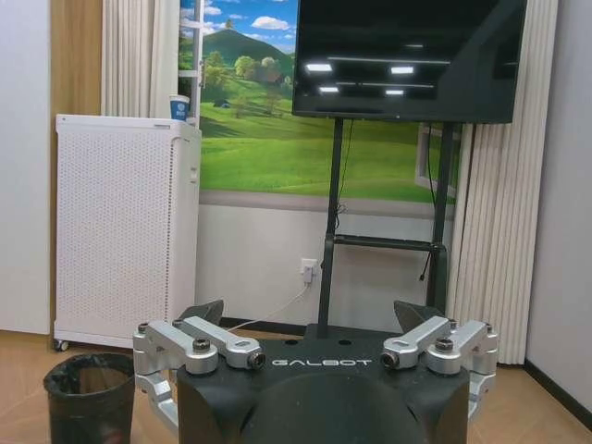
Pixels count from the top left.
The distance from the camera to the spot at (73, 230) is 156.5 centimeters.
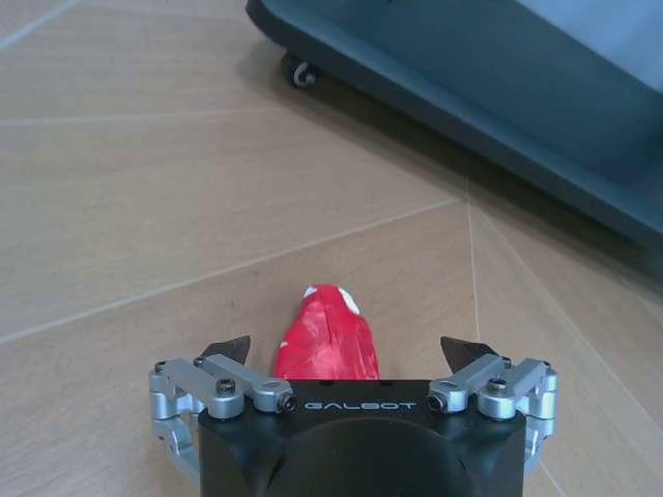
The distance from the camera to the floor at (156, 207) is 25.7 centimeters.
